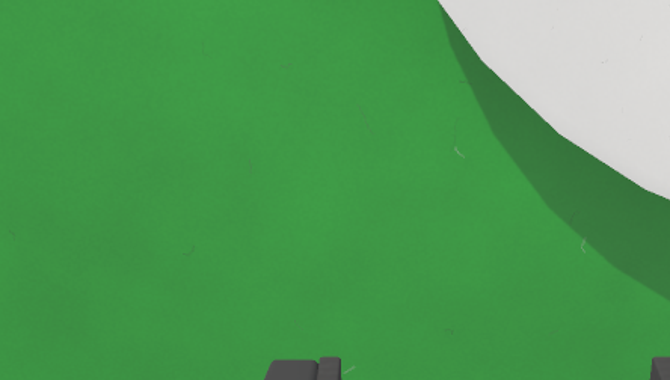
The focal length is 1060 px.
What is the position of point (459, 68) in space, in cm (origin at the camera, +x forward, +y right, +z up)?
(21.0, 2.5, 2.4)

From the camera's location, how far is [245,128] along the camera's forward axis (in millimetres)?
218

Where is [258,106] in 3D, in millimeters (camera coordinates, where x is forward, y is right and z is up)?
(216, -15, 17)

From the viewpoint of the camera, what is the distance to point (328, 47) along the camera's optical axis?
0.21 meters

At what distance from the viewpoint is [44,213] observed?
228 mm

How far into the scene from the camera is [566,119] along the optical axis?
189 millimetres

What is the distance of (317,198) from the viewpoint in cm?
22.4

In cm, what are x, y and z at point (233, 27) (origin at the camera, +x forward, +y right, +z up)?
(20.9, -2.0, 3.2)

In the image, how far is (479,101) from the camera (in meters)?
0.21

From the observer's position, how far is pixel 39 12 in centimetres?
20.9

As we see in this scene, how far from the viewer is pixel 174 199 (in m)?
0.23

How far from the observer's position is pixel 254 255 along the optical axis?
9.08 inches
